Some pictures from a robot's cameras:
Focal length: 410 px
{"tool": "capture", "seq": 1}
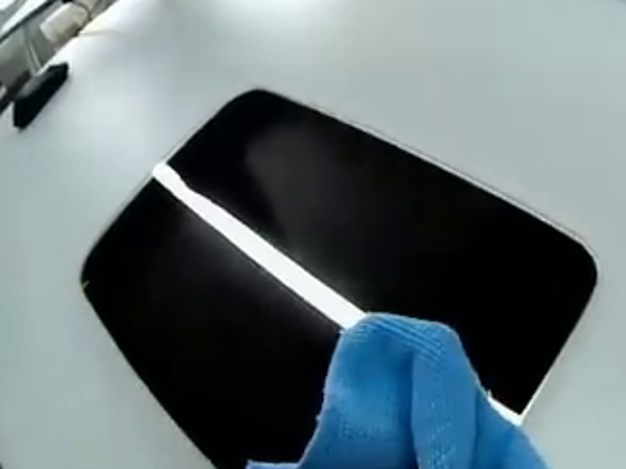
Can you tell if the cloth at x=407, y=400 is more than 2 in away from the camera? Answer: yes
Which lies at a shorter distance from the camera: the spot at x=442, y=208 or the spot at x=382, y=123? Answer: The spot at x=442, y=208 is nearer the lens.
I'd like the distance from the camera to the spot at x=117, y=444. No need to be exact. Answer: I'd say 6 in.
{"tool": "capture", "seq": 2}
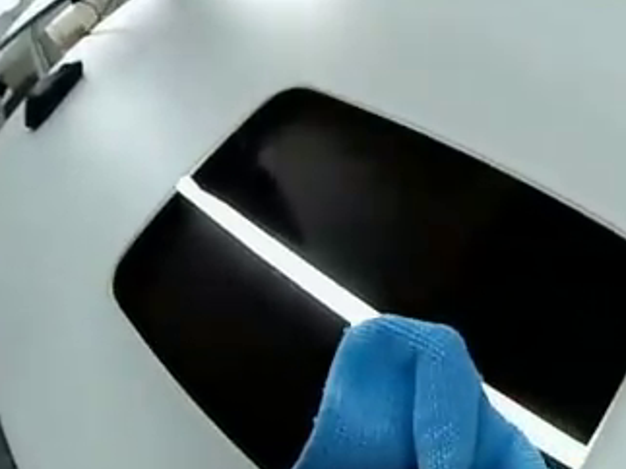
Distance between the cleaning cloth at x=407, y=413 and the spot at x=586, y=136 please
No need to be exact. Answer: Around 6 in, point to point.
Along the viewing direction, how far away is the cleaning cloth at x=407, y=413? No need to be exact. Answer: I'd say 4 in.
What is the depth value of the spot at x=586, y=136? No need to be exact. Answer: That's 7 in.
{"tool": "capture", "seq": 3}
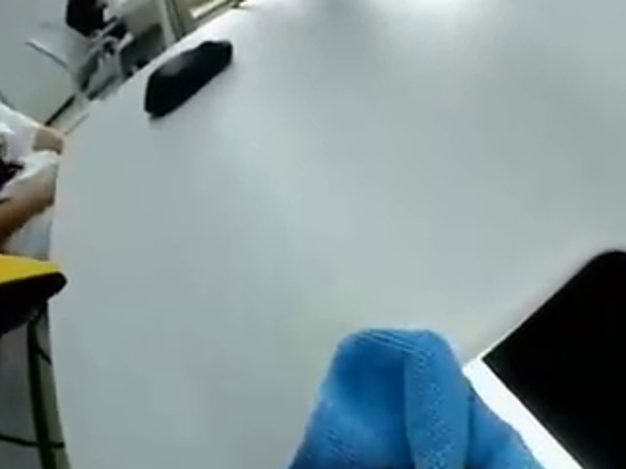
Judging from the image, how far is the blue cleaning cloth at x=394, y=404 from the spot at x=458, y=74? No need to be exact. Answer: Approximately 8 in.
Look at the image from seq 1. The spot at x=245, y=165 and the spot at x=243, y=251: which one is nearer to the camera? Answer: The spot at x=243, y=251 is nearer.
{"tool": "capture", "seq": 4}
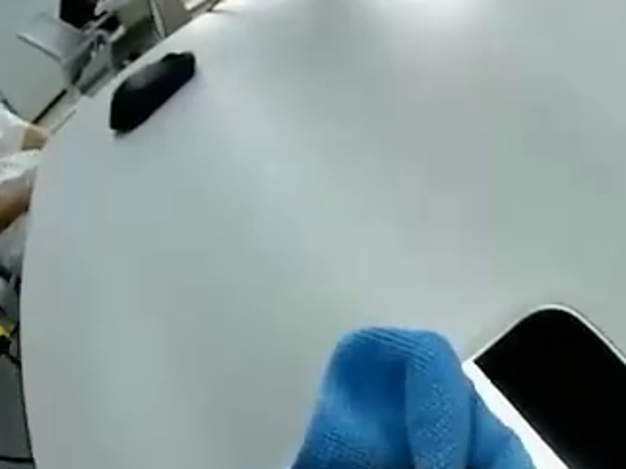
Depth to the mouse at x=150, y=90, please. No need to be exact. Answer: Depth: 14 in.
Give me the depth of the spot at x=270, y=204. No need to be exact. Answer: It's roughly 9 in from the lens.
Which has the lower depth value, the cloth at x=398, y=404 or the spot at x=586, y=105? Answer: The cloth at x=398, y=404, by the look of it.
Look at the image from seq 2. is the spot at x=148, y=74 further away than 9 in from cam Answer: yes
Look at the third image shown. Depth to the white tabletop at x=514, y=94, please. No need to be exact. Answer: It's about 8 in away.
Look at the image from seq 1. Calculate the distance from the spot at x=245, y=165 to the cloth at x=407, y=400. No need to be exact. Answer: I'd say 6 in.
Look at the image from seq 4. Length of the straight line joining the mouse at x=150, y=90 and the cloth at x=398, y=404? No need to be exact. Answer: About 14 in apart.
